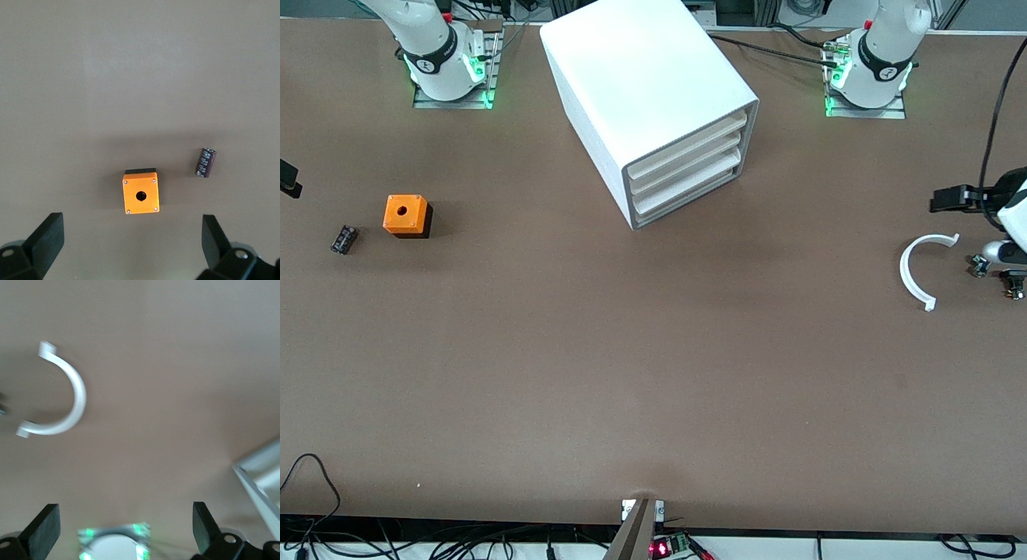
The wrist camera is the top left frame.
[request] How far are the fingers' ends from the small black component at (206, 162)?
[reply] ~0.379 meters
